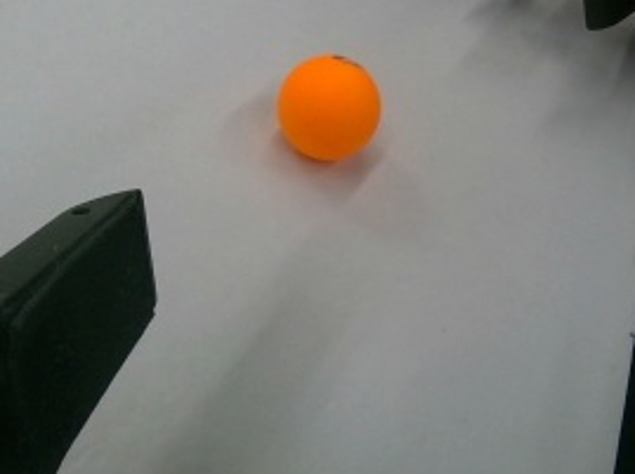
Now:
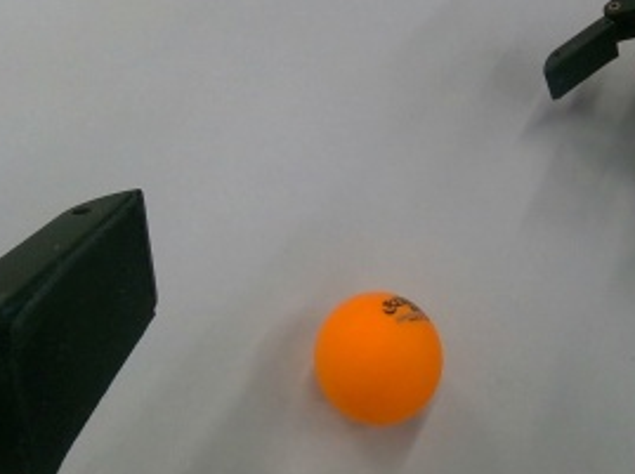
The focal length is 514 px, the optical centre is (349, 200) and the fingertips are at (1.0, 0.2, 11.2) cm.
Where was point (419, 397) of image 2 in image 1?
[363, 132]
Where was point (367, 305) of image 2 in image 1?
[319, 56]
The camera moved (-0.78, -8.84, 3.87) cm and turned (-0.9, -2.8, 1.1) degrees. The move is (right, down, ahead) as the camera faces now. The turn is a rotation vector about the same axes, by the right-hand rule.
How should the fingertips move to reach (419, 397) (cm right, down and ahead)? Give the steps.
Match in image 1: (363, 132)
Lens distortion: small
Without the rotation = (363, 132) rotated by (0.9, 2.8, -1.1) degrees = (387, 123)
Shift in y = 123 - 397 = -274 px
Pixels from centre = 123 - 200 = -77 px
Depth = (focal length * move down - pixels from centre * move ahead) / shift = (514 * (-8.84) - (-77) * 3.87) / (-274) = (-4543.76 - (-297.99)) / (-274) = -4245.77 / (-274) = 15.5 cm
Right of the camera = (x - centre x) * depth / focal length = (419 - 349) * 15.5 / 514 = 2.1 cm
Down from the camera = (y - centre y) * depth / focal length = (397 - 200) * 15.5 / 514 = 5.9 cm
From the fingertips = (right, down, depth) - fingertips = (2.1, 5.9, 15.5) - (1.0, 0.2, 11.2) = (1.1, 5.7, 4.3) cm
Between the fingers? no
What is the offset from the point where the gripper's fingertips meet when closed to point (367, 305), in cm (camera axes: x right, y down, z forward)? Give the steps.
Match in image 1: (319, 56)
Lens distortion: small
Without the rotation = (319, 56) rotated by (0.9, 2.8, -1.1) degrees = (341, 48)
Shift in y = 48 - 305 = -257 px
Pixels from centre = 48 - 200 = -152 px
Depth = (focal length * move down - pixels from centre * move ahead) / shift = (514 * (-8.84) - (-152) * 3.87) / (-257) = (-4543.76 - (-588.24)) / (-257) = -3955.52 / (-257) = 15.4 cm
Right of the camera = (x - centre x) * depth / focal length = (367 - 349) * 15.4 / 514 = 0.5 cm
Down from the camera = (y - centre y) * depth / focal length = (305 - 200) * 15.4 / 514 = 3.1 cm
From the fingertips = (right, down, depth) - fingertips = (0.5, 3.1, 15.4) - (1.0, 0.2, 11.2) = (-0.5, 2.9, 4.2) cm
Between the fingers? no
